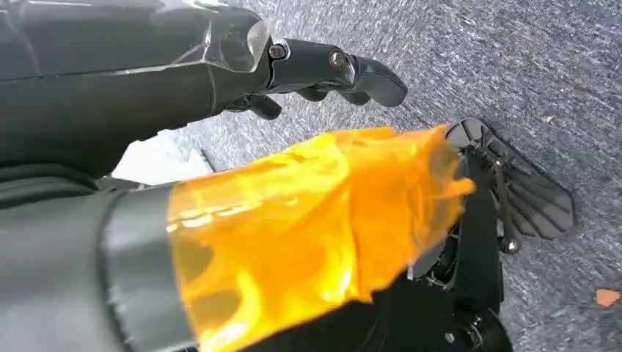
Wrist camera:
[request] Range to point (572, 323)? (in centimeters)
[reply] 35.3 centimeters.
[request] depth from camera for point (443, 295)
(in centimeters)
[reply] 17.9 centimeters.
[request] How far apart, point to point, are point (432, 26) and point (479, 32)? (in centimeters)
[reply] 6.3 centimeters.
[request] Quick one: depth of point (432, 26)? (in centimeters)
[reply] 41.4 centimeters.
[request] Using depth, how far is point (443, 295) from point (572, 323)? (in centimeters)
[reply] 29.2 centimeters.
